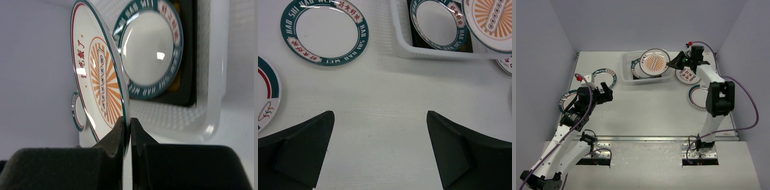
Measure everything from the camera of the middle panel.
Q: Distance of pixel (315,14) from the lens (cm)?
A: It's roughly 37.9 centimeters from the lens.
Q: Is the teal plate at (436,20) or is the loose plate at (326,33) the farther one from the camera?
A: The farther one is the teal plate.
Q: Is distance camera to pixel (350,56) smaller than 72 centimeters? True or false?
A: true
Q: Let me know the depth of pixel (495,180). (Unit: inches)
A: The camera is 2.5 inches from pixel (495,180).
